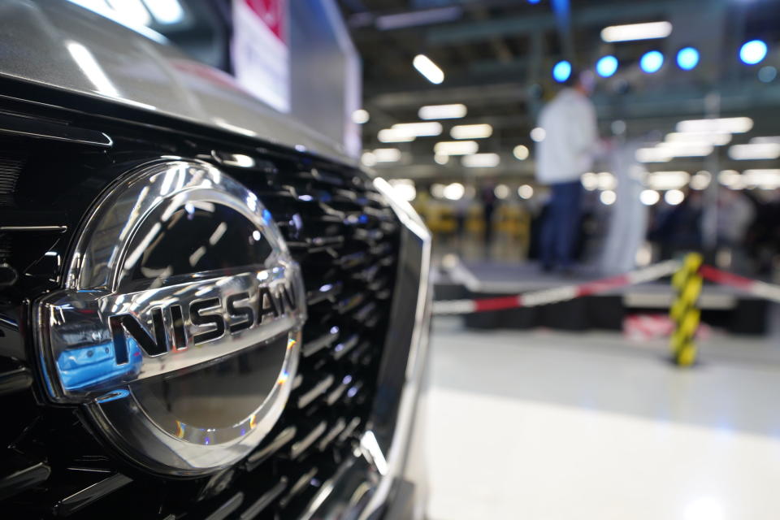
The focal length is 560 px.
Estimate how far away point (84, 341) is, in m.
1.215
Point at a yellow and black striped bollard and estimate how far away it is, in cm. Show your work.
Location: (686, 310)
Edge pixels: (682, 366), (690, 253)
Size in pixels = √((690 − 682)² + (366 − 253)²) = 113 px
Real size ≈ 87.4 cm
Depth = focal length × real size / size in pixels = 560 × 87.4 / 113 = 433.1 cm
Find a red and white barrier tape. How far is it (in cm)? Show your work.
Location: (555, 292)
Edge pixels: (435, 314), (679, 267)
Size in pixels = √((679 − 435)² + (314 − 267)²) = 248 px
Real size ≈ 214.0 cm
Depth = focal length × real size / size in pixels = 560 × 214.0 / 248 = 483.2 cm
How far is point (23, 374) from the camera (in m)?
1.203
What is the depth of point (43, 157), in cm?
124.6
